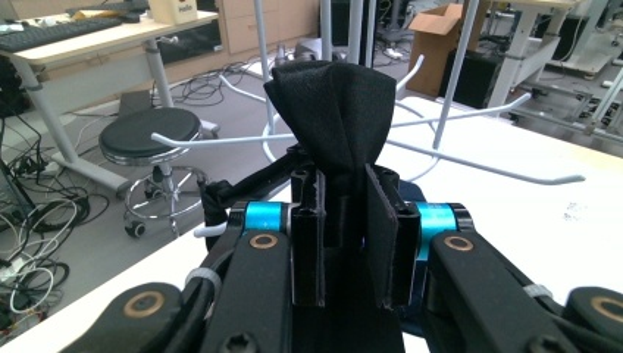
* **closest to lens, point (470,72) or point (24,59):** point (24,59)
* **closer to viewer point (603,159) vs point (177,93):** point (603,159)
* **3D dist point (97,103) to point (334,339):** 249.6 centimeters
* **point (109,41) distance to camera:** 107.8 centimeters
